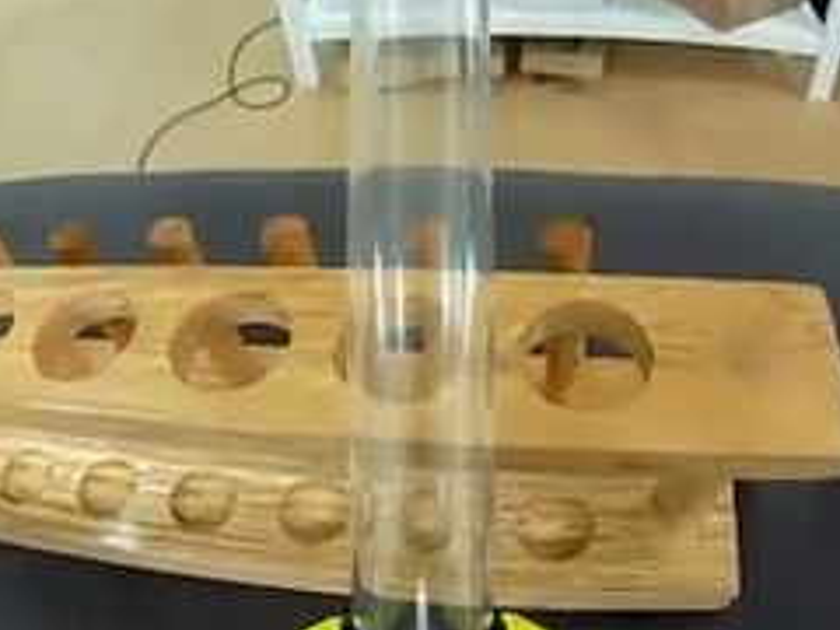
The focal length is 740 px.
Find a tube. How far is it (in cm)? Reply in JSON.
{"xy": [414, 348], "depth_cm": 10.3}
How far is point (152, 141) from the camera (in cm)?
152.5
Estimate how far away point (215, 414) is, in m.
0.12
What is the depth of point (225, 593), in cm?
18.4
